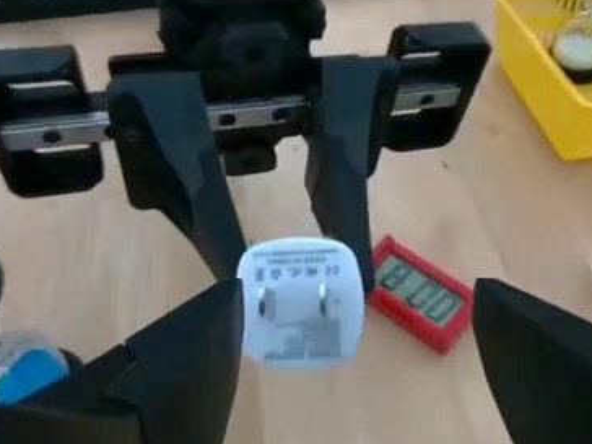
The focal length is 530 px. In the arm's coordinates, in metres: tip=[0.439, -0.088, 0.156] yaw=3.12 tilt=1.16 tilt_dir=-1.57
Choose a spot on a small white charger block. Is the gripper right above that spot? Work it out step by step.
Small white charger block: at (298, 274)
Going straight down, the gripper lands at: (356, 335)
Gap right in the picture ≈ -0.013 m
Gap up in the picture ≈ 0.011 m
Picture right, in the arm's axes = (cos(yaw), sin(yaw)) = (cos(3.12), sin(3.12)) = (-1.000, 0.022)
Picture up, in the arm's axes = (-sin(yaw), cos(yaw)) = (-0.022, -1.000)
Move = gap right × picture right + gap up × picture up = -0.013 × (-1.000, 0.022) + 0.011 × (-0.022, -1.000) = (0.013, -0.011) m
New position = tip + move = (0.439, -0.088) + (0.013, -0.011) = (0.452, -0.099) m
Distance to move = √(0.013² + (-0.011)²) = 0.017 m
Lined up (within 0.02 m)? 0.017 < 0.02, so yes
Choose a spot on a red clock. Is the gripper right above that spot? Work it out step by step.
Red clock: at (425, 301)
Going straight down, the gripper lands at: (356, 335)
Gap right in the picture ≈ 0.043 m
Gap up in the picture ≈ 0.094 m
Picture right, in the arm's axes = (cos(yaw), sin(yaw)) = (cos(3.12), sin(3.12)) = (-1.000, 0.022)
Picture up, in the arm's axes = (-sin(yaw), cos(yaw)) = (-0.022, -1.000)
Move = gap right × picture right + gap up × picture up = 0.043 × (-1.000, 0.022) + 0.094 × (-0.022, -1.000) = (-0.045, -0.093) m
New position = tip + move = (0.439, -0.088) + (-0.045, -0.093) = (0.394, -0.181) m
Distance to move = √((-0.045)² + (-0.093)²) = 0.103 m
Lined up (within 0.02 m)? 0.103 ≥ 0.02, so no
